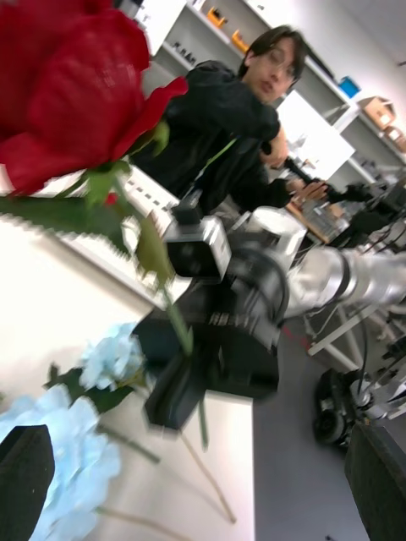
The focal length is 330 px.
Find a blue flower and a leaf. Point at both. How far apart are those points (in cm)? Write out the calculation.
Blue flower: at (84, 465), depth ≈ 26.9 cm
Leaf: at (103, 401), depth ≈ 42.4 cm
Offset in the image plane ≈ 3.1 cm
Depth offset = 42.4 - 26.9 = 15.5 cm
Distance = √(offset in the image plane² + depth offset²) = √(3.1² + 15.5²) = 15.8 cm
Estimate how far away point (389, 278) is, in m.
0.43
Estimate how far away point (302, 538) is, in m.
1.46
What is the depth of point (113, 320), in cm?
55.2
